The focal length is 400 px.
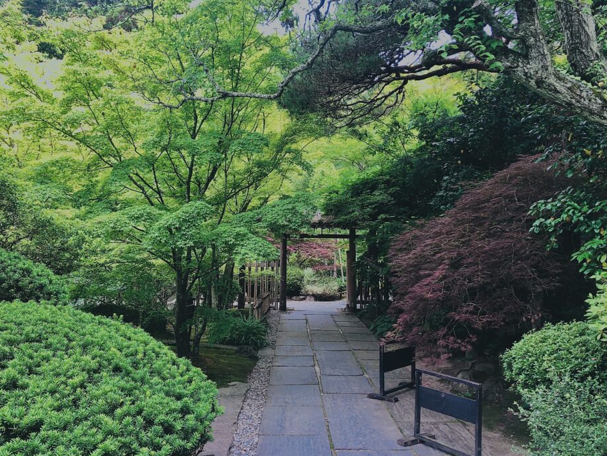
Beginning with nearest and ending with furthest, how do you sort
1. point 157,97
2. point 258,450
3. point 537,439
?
1. point 537,439
2. point 258,450
3. point 157,97

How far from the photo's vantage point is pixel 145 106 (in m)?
5.35

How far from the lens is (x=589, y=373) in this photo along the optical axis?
2839mm

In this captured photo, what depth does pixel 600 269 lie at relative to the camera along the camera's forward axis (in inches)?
136

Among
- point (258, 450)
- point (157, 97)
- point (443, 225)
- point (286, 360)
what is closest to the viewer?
point (258, 450)

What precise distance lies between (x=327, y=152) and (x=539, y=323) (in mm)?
5573

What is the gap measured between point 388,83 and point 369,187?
3.16 metres

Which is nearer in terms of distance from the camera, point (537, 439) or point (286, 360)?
point (537, 439)

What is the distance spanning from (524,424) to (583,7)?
12.8 ft

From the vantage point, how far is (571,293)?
15.5ft

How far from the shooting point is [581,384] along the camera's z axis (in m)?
2.75

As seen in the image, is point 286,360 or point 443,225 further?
point 286,360

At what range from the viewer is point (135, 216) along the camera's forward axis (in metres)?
4.34

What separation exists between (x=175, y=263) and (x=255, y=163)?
1822 mm

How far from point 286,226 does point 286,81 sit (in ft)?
5.91

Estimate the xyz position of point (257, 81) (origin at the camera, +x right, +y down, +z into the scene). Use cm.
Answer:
(-67, -212, 587)

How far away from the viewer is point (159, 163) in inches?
220

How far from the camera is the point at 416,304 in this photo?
170 inches

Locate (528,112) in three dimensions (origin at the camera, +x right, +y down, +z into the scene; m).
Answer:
(3.15, -1.61, 5.60)

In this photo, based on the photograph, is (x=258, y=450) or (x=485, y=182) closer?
(x=258, y=450)

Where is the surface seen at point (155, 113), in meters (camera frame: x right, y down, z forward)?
(-1.94, -1.50, 5.30)

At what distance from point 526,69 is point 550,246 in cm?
161

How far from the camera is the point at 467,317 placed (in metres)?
3.94
